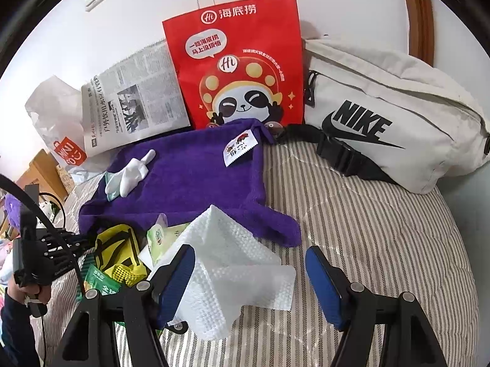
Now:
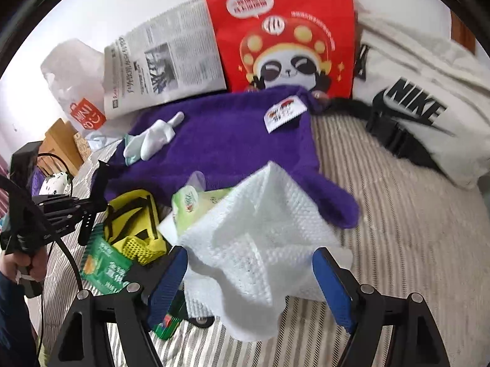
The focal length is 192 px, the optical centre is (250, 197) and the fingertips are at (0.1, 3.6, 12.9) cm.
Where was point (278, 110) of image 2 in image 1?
[234, 144]
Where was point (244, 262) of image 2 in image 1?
[195, 277]
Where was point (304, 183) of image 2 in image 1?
[249, 214]
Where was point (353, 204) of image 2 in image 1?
[295, 227]
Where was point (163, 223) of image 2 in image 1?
[142, 252]
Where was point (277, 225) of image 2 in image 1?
[222, 251]
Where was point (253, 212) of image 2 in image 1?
[201, 242]
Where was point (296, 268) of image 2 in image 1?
[238, 282]
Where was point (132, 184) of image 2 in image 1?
[115, 220]
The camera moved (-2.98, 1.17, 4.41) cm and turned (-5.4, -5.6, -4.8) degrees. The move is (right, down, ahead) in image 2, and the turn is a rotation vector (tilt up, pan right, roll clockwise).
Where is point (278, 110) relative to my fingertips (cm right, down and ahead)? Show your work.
Same point in image 1: (234, 144)
Lens distortion: too large to triangulate
Estimated depth ~ 27.1 cm
Right of the camera ~ 4.3 cm
Down from the camera ~ -13.5 cm
Offset = (right, down, depth) - fingertips = (4.3, -13.5, 27.1) - (0.1, 3.6, 12.9) = (4.2, -17.1, 14.2) cm
Between the fingers? no
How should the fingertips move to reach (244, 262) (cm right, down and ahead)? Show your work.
Same point in image 1: (195, 277)
Lens distortion: too large to triangulate
Estimated depth ~ 10.5 cm
Right of the camera ~ -0.4 cm
Down from the camera ~ 3.7 cm
Offset = (right, down, depth) - fingertips = (-0.4, 3.7, 10.5) - (0.1, 3.6, 12.9) = (-0.5, 0.1, -2.4) cm
Between the fingers? yes
